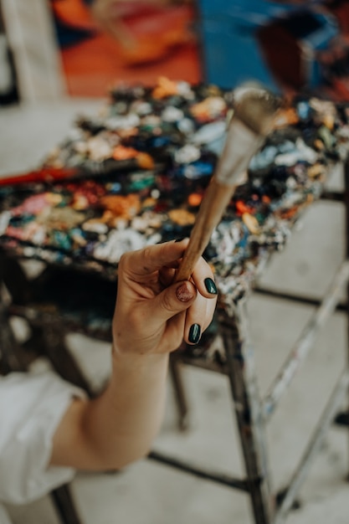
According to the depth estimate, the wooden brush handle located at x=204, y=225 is 24.6 inches from the camera.
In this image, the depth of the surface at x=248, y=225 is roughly 36.8 inches.
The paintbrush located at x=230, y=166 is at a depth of 23.0 inches.
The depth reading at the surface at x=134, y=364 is 33.3 inches.
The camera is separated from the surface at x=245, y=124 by 22.7 inches.
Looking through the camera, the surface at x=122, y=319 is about 31.2 inches away.
